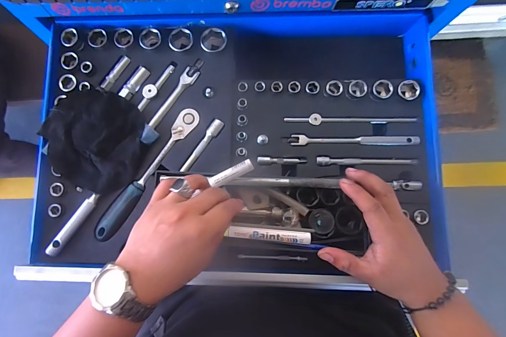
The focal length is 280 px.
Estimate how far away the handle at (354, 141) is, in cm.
42.4
